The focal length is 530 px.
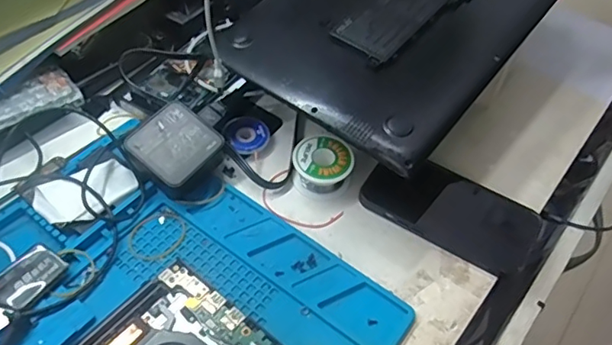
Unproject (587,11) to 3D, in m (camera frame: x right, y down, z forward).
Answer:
(0.758, -0.434, 1.420)

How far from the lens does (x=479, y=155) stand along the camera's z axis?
52.0 centimetres

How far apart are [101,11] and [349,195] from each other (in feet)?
0.987

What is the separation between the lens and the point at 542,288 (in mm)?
449

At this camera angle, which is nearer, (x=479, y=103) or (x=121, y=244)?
(x=121, y=244)

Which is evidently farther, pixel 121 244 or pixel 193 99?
pixel 193 99

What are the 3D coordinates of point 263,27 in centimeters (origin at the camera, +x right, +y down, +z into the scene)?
(-3.9, -13.5, 49.1)

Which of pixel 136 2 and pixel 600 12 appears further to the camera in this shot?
pixel 600 12

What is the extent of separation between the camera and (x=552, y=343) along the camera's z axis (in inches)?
56.32

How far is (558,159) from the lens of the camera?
1.698 ft

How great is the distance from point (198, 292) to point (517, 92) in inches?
15.18

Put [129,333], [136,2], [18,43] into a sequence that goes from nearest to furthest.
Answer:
1. [129,333]
2. [18,43]
3. [136,2]

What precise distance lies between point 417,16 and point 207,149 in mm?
227

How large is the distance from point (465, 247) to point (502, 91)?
0.197 metres

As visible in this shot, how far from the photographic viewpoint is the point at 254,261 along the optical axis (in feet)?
1.399

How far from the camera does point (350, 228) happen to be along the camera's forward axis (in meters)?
0.458

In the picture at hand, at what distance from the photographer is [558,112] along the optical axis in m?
0.549

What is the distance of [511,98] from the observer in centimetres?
55.1

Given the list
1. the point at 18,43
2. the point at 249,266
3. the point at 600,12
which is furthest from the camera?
the point at 600,12

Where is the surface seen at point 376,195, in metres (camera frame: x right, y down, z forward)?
(0.062, 0.020, 0.464)

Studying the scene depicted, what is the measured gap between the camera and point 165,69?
548mm

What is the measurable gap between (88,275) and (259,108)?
0.227m

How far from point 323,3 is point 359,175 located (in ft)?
0.556
